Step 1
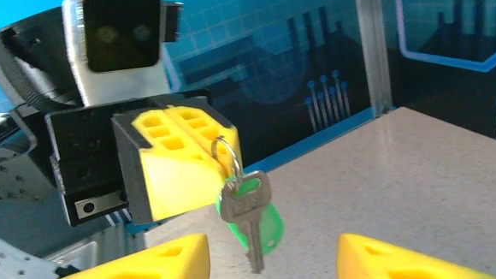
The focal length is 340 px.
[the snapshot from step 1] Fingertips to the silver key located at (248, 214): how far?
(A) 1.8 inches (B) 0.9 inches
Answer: (A) 1.8 inches
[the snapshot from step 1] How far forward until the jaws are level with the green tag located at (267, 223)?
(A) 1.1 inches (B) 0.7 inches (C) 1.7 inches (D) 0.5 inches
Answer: (C) 1.7 inches
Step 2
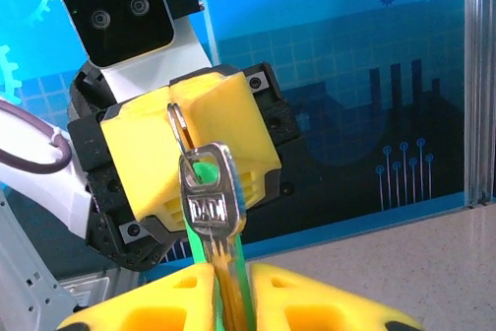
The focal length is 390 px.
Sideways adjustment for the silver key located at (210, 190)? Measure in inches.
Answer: 0.2 inches to the left
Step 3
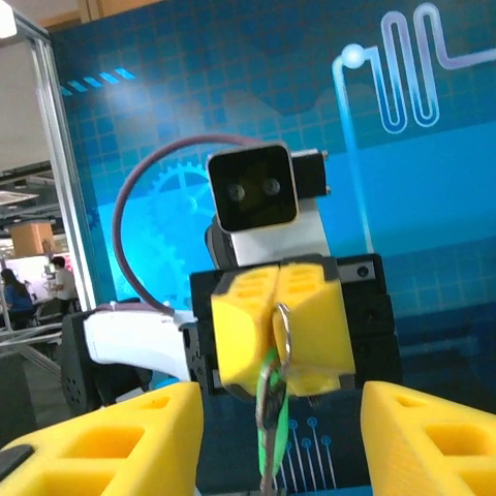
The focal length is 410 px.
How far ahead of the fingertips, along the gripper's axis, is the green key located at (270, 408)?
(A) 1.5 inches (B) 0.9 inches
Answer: (B) 0.9 inches
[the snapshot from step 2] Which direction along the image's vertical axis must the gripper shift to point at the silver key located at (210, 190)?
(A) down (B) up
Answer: (B) up
